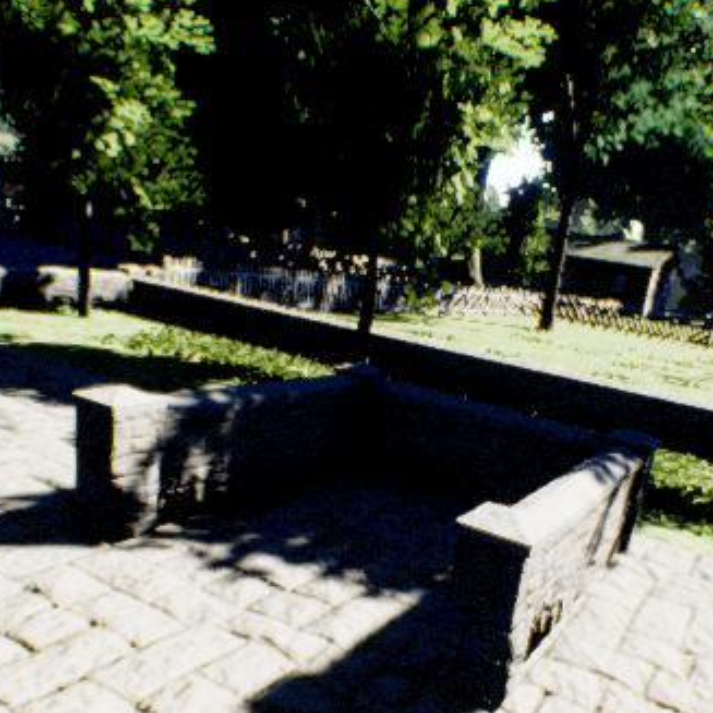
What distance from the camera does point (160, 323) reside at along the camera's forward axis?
16749mm

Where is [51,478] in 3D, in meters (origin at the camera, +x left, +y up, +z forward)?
(2.64, -1.14, 6.51)

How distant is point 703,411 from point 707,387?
34.6 feet

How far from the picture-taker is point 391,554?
18.4 ft

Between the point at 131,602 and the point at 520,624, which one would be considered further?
the point at 131,602

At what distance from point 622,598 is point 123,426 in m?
4.04

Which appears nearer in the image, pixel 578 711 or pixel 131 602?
pixel 578 711

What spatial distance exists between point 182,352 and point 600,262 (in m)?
54.1

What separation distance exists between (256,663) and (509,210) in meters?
42.3

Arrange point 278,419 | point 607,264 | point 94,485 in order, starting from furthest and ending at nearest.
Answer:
point 607,264, point 278,419, point 94,485

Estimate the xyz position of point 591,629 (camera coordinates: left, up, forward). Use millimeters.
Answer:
(-1717, -1989, 4651)

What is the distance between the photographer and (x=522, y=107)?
9624 millimetres

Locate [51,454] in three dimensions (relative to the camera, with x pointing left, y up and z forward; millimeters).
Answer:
(2880, -1021, 7147)

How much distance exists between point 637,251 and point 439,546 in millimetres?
61003

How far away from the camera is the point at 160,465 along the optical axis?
5.62 m

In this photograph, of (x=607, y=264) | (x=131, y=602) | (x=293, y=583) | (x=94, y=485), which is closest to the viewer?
(x=131, y=602)

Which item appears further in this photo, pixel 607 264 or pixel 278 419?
pixel 607 264

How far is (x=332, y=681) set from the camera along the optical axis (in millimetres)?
3801

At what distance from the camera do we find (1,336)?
12.7 m

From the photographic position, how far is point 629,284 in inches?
2337

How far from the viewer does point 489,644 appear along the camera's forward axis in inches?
141

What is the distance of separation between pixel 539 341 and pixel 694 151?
159ft

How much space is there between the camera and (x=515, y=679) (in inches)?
151
